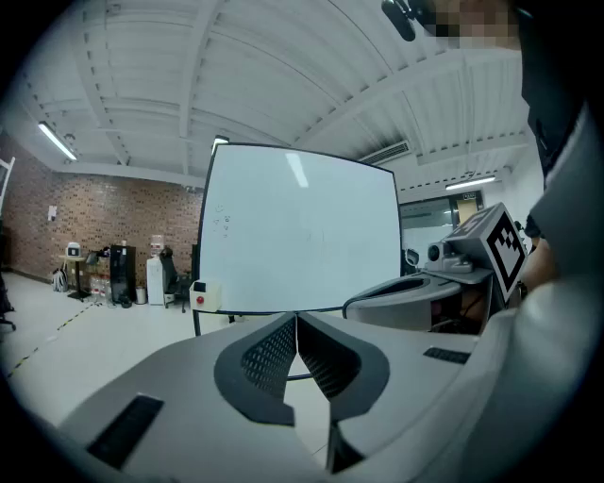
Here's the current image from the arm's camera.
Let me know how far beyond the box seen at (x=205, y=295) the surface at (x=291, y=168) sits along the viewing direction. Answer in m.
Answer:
~0.234 metres
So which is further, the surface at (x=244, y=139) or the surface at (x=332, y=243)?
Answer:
the surface at (x=244, y=139)
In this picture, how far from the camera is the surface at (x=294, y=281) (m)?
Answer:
~0.690 metres
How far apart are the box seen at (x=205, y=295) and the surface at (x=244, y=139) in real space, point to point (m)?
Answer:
~2.606 metres
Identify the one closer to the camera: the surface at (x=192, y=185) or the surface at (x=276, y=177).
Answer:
the surface at (x=276, y=177)
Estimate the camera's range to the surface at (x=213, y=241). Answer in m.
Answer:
~0.616 metres
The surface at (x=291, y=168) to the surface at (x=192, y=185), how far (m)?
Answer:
~3.328 metres
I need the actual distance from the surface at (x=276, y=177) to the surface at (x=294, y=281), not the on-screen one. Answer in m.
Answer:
~0.547 metres
